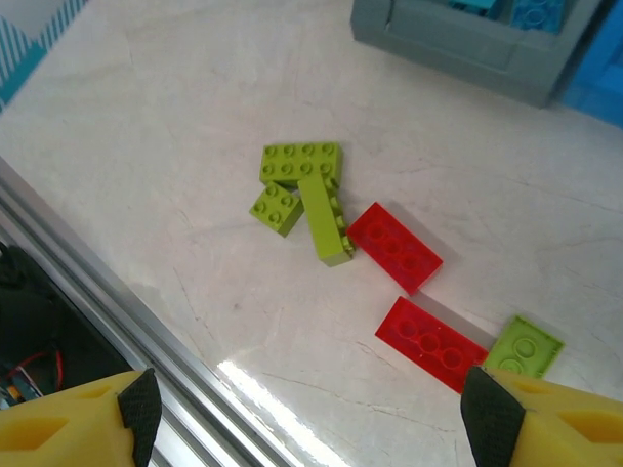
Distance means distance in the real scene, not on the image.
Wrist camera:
The distance of point (587,150) from point (95,342) is about 41.5 centimetres.
The camera is separated from point (587,150) by 28.2 centimetres.
The depth of the table located at (187,115) is 39.4 centimetres.
Comparing how far point (14,50) and point (530,81) are from the camera, the farther is point (14,50).
The camera sees point (139,62) at a depth of 43.3 centimetres.
Of point (369,325) and point (95,342), the one nearer the lens is point (369,325).
